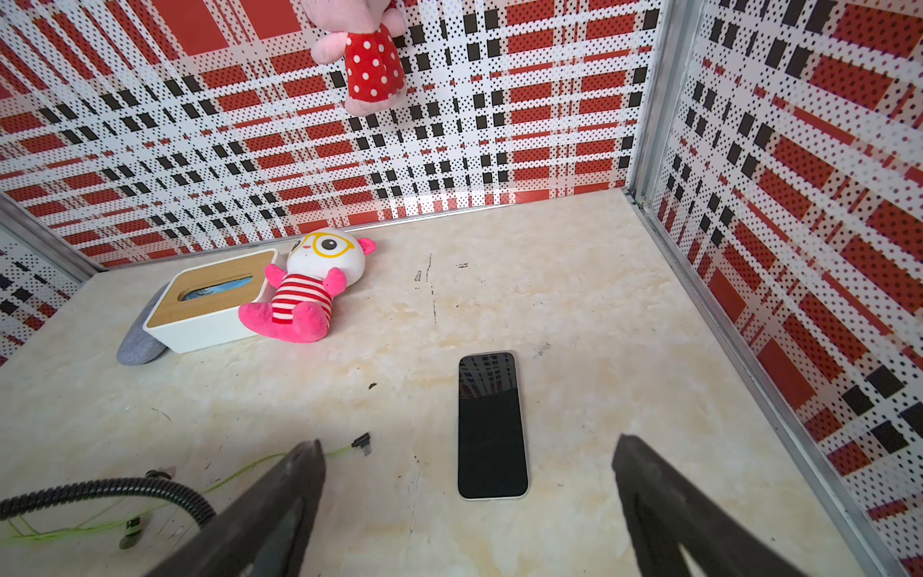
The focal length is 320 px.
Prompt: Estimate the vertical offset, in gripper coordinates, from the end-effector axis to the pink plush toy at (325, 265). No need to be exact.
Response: down by 4 in

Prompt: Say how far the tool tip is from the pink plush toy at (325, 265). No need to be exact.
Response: 17 in

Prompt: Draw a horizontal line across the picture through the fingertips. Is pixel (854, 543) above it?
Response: no

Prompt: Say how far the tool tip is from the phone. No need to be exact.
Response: 11 in

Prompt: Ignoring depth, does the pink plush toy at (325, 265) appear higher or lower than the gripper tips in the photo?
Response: higher

